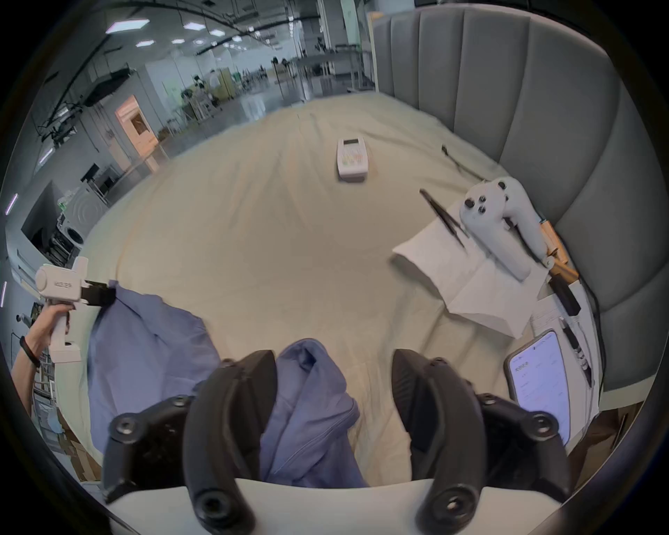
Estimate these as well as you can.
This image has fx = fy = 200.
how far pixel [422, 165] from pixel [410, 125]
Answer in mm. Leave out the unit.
185

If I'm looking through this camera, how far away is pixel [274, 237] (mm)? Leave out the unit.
246

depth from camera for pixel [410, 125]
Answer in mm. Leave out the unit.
363

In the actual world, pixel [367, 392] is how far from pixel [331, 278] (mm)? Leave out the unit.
117

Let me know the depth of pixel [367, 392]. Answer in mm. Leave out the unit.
146

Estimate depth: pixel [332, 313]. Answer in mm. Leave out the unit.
188

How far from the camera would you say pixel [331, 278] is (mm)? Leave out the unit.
206

